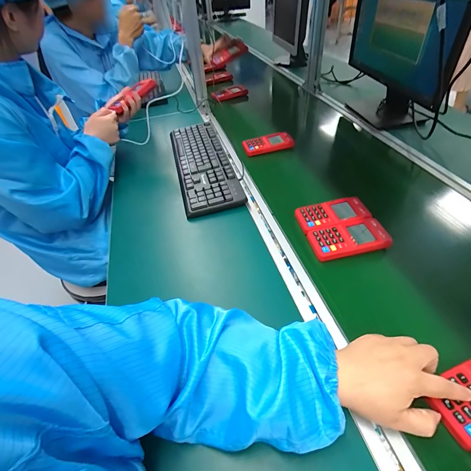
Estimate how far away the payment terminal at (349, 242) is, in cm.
52.6
